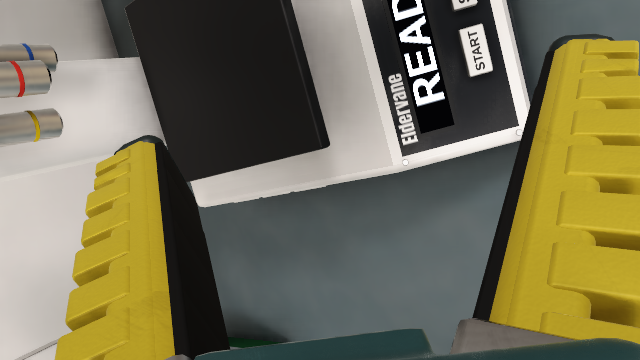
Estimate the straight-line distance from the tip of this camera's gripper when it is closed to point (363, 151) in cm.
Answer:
18.8

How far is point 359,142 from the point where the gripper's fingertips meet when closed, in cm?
18.8

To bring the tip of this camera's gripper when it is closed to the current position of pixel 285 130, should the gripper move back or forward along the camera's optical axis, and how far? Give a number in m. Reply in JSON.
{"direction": "forward", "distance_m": 0.151}

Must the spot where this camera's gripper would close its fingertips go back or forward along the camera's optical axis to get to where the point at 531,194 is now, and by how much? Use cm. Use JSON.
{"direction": "back", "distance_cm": 6.1}

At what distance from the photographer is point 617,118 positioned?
86 mm

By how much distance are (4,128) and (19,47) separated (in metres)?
0.04

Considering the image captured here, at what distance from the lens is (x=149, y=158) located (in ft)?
0.43

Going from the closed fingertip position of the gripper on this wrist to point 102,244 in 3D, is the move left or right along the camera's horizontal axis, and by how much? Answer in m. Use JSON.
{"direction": "left", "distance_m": 0.054}

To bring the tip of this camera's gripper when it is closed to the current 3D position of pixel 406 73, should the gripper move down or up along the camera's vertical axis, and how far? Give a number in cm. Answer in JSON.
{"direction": "up", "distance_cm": 5.4}

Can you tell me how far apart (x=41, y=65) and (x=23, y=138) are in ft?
0.14

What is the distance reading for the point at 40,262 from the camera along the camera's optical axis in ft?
1.67

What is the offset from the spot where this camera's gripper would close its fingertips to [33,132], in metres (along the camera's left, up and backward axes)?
(0.153, 0.010, -0.102)

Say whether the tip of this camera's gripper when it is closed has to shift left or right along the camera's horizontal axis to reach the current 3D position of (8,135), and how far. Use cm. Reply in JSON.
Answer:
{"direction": "left", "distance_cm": 16.0}

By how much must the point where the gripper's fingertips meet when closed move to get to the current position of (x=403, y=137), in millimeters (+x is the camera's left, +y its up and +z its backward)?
(-46, 14, -172)

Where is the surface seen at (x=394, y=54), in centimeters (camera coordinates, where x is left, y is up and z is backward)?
(-4.8, 8.0, -30.5)

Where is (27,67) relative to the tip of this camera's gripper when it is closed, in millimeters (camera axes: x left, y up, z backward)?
(140, 37, -75)

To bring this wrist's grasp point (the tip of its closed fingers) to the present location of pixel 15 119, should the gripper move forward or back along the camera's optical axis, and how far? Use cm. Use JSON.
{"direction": "forward", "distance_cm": 9.6}

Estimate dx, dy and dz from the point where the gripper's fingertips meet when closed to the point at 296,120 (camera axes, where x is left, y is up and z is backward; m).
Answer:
(0.022, 0.022, -0.144)

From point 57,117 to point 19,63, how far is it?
41mm

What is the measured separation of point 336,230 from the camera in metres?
0.46
